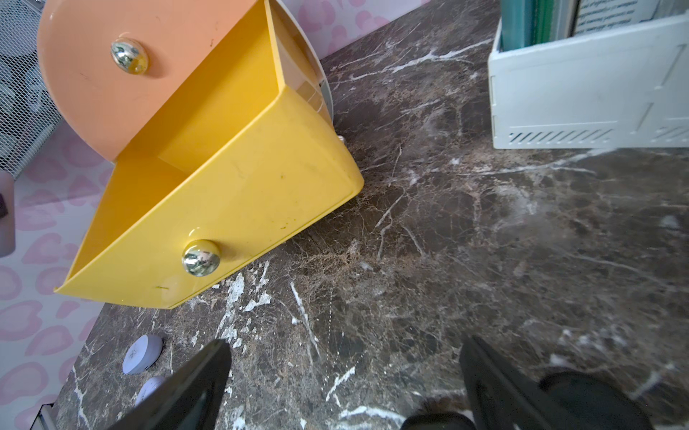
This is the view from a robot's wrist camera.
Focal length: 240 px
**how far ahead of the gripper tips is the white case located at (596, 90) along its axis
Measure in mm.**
Roughly 104 mm.

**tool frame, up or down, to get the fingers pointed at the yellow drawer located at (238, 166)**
Move the gripper up.

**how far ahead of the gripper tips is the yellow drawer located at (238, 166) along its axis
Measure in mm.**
Roughly 58 mm.

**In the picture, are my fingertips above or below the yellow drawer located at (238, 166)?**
In the picture, the fingertips are below the yellow drawer located at (238, 166).

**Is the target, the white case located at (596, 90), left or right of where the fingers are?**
Confirmed: right.

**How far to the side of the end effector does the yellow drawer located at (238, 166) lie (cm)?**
Best guess: 5.4 cm left.

